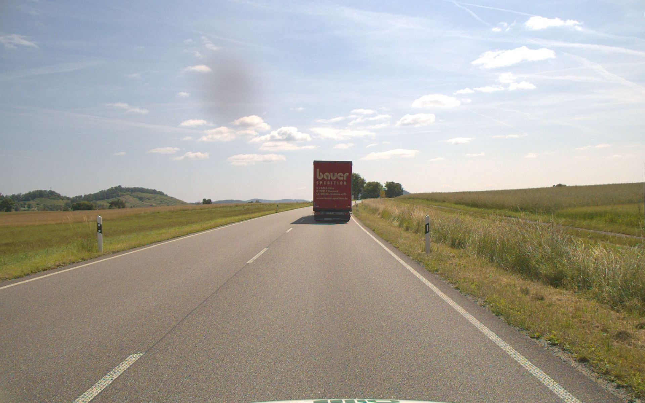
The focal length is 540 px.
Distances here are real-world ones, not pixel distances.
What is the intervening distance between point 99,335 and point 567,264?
789 cm

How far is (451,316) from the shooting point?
23.6ft

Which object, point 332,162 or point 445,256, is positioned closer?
point 445,256

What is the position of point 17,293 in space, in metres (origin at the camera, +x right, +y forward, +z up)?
(-5.10, 8.92, -1.49)

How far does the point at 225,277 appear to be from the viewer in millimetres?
10619

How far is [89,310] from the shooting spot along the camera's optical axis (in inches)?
296

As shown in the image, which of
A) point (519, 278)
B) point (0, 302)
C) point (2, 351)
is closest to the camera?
point (2, 351)

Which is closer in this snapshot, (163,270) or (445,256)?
(163,270)

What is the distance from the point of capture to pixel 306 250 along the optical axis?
16544 mm

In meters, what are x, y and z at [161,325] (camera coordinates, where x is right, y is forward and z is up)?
(-2.03, 6.60, -1.47)

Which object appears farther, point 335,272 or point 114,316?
point 335,272

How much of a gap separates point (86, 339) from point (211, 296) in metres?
2.75

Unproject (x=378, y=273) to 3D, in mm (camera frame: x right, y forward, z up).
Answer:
(1073, 11532, -1520)

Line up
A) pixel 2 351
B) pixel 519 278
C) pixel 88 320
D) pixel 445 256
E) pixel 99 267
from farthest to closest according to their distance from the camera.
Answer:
pixel 445 256 > pixel 99 267 > pixel 519 278 > pixel 88 320 > pixel 2 351

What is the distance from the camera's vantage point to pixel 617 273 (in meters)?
8.60

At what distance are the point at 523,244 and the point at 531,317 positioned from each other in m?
4.76

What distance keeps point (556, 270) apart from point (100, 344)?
309 inches

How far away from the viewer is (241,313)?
7.25 meters

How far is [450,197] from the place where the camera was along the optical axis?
63.4 meters

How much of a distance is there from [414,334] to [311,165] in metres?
29.1

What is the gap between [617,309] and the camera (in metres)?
7.74

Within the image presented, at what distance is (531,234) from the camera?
11483 millimetres

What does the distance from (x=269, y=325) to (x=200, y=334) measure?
2.85 feet
